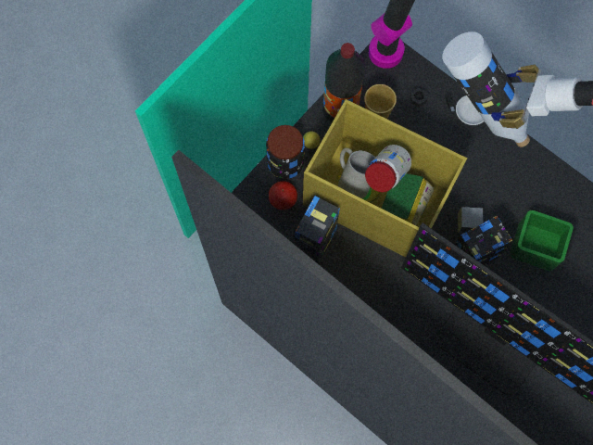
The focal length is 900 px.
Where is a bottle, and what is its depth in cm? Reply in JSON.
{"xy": [342, 80], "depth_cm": 200.9}
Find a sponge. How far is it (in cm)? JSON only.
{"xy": [405, 197], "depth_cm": 206.0}
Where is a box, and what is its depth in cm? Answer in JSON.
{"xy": [317, 228], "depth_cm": 197.9}
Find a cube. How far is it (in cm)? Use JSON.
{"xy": [469, 219], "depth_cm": 211.2}
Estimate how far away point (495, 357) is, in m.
2.06
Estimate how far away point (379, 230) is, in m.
2.06
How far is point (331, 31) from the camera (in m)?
3.30
